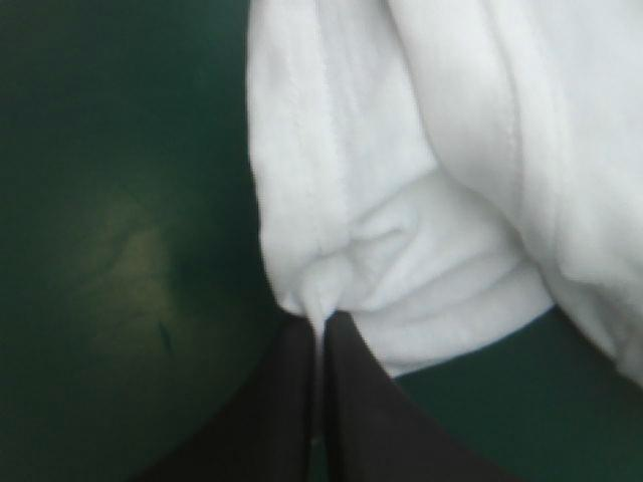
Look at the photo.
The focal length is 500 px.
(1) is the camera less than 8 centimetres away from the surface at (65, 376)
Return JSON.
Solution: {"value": false}
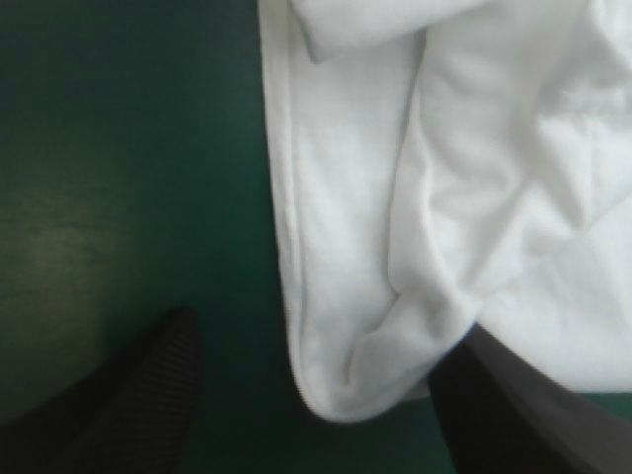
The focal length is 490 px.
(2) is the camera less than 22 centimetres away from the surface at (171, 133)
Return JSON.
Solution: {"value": true}
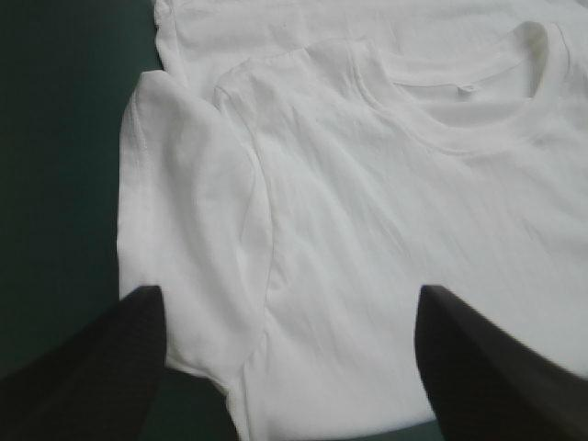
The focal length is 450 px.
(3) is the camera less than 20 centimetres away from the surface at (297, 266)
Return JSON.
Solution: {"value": false}
